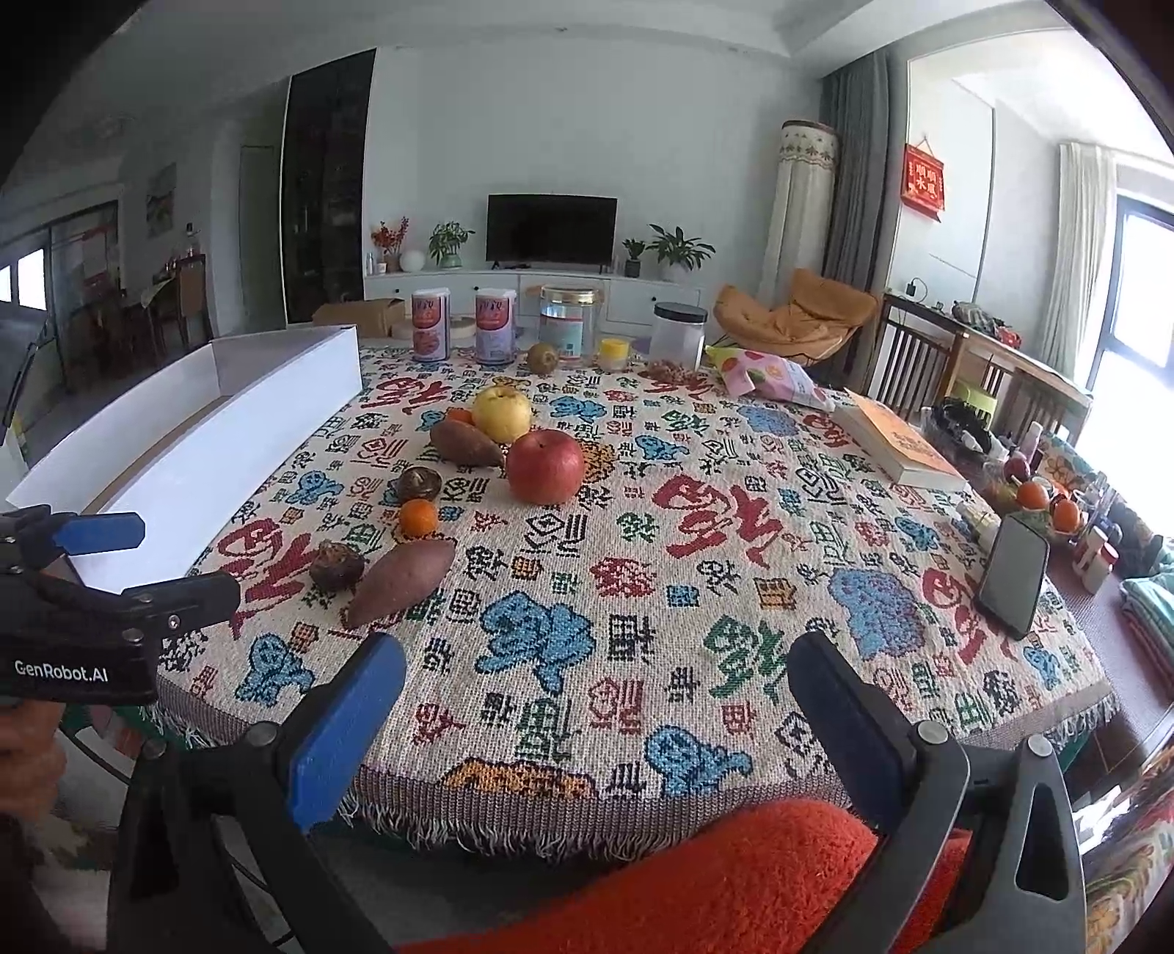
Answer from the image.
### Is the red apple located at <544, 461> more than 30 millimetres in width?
Yes.

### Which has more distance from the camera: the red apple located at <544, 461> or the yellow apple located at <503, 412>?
It's the yellow apple.

